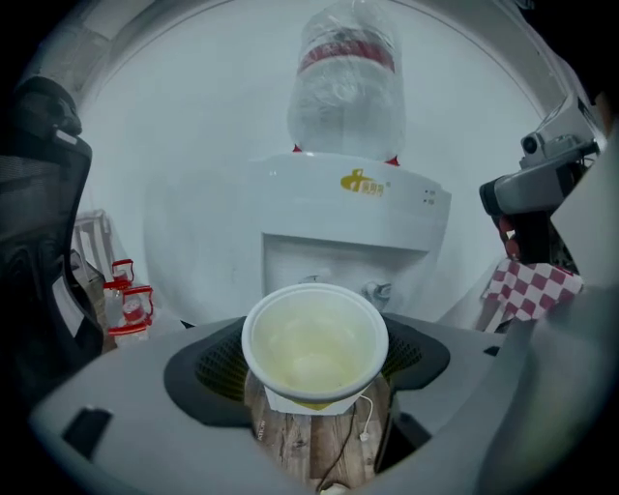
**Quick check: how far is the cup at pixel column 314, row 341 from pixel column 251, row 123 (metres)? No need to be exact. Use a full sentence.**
Between the cup at pixel column 314, row 341 and pixel column 251, row 123, the distance is 0.56 metres.

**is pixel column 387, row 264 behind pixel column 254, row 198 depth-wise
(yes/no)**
yes

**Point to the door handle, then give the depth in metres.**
I can't find the door handle in this picture.

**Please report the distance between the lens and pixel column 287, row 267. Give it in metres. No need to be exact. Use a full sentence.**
Pixel column 287, row 267 lies at roughly 0.20 metres from the camera.

